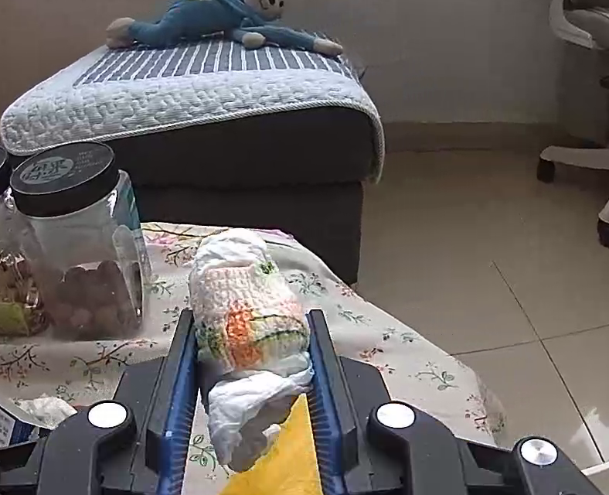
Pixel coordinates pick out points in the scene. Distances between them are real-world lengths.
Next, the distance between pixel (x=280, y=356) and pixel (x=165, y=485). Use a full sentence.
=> Measured in 3D, the distance from pixel (x=280, y=356) to pixel (x=165, y=485) is 1.6 in.
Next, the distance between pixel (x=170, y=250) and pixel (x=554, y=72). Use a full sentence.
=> Measured in 3D, the distance from pixel (x=170, y=250) to pixel (x=554, y=72) is 50.7 in.
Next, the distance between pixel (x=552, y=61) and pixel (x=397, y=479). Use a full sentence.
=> Measured in 3D, the distance from pixel (x=552, y=61) to pixel (x=397, y=479) is 58.5 in.
